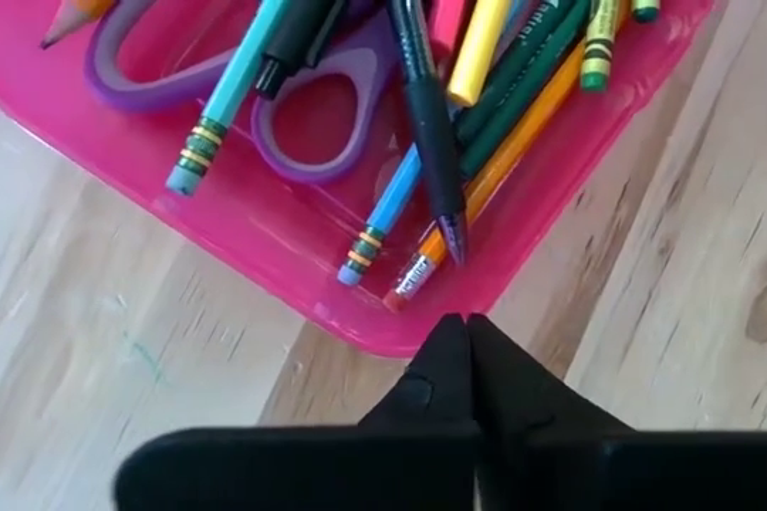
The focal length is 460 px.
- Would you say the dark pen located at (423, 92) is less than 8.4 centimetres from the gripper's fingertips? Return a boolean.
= true
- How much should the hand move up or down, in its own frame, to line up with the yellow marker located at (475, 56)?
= 6.5 centimetres up
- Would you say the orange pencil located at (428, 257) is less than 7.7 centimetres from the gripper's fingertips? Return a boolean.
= true
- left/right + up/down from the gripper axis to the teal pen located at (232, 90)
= 6.0 centimetres left, 5.6 centimetres up
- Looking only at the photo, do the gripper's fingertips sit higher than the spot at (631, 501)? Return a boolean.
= true
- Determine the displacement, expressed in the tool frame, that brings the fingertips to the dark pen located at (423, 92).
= 1.2 centimetres left, 5.5 centimetres up, 3.1 centimetres forward
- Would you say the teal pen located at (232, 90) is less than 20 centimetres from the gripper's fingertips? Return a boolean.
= true
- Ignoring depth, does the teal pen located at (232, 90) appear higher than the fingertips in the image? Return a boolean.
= true
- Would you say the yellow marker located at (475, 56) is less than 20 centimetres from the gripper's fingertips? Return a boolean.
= true
